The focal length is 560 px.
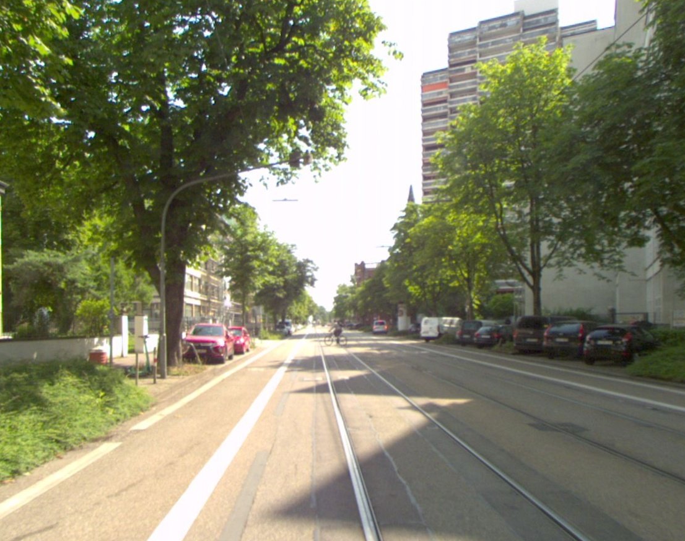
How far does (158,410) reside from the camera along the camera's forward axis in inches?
445

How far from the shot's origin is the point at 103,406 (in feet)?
29.7

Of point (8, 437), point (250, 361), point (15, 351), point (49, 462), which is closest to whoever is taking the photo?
point (8, 437)

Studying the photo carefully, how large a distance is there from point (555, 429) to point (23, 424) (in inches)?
301

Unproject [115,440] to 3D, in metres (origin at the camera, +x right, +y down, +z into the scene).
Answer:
(-3.57, 2.65, 8.38)

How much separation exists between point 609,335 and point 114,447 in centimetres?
1696

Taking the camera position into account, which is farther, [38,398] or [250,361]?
[250,361]

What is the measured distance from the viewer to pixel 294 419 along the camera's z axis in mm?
9739

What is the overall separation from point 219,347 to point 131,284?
74.0 ft

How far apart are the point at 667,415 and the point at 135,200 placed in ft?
45.9

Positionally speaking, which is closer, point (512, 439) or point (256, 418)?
point (512, 439)

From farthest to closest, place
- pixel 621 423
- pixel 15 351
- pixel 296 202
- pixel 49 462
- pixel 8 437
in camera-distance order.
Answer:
pixel 296 202 → pixel 15 351 → pixel 621 423 → pixel 49 462 → pixel 8 437

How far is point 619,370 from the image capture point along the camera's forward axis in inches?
731

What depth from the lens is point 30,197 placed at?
17103 millimetres

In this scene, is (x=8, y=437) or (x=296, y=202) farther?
(x=296, y=202)

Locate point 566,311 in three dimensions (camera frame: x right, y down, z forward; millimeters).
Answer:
(16458, 3218, 42796)

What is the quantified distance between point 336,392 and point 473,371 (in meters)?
6.83

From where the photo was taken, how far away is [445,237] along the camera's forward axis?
151 ft

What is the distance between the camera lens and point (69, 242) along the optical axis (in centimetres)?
3676

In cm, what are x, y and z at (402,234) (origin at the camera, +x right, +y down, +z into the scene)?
(562, -329, 5581)

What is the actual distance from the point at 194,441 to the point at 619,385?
11.3m

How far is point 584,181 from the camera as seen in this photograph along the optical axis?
1853cm

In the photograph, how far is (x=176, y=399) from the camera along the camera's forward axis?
42.3 feet
